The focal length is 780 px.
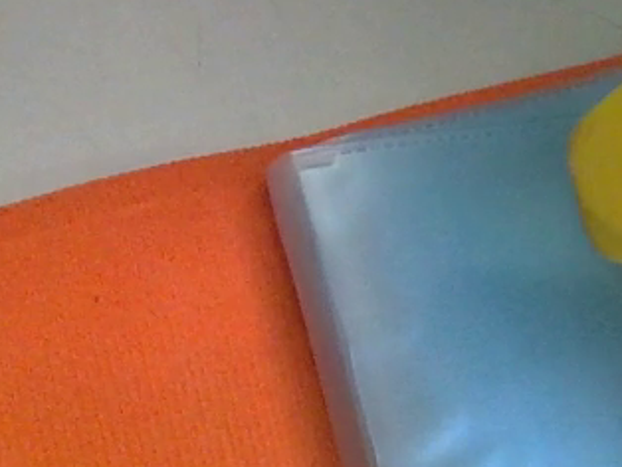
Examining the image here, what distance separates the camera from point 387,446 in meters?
0.106

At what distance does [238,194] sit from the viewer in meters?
0.112

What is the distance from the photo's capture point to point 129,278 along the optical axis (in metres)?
0.104

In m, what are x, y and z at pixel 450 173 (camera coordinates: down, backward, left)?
(-0.008, -0.117, -0.020)

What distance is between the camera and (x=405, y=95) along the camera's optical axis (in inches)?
4.87

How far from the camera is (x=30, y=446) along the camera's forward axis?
9.6 centimetres

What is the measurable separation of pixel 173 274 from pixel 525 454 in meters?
0.055

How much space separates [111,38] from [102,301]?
0.126 ft

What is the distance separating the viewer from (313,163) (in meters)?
0.113

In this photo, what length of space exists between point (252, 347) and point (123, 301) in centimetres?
1.9

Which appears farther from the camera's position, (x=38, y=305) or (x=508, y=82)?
(x=508, y=82)

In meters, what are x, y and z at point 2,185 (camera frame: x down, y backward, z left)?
(-0.007, -0.103, 0.042)

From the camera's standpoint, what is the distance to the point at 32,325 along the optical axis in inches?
3.91

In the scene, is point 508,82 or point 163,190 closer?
point 163,190

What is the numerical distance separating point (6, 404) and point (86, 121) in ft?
0.134

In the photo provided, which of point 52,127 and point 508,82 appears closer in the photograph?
point 52,127

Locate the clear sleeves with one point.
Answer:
[516, 373]

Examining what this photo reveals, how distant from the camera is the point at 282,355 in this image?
0.355ft
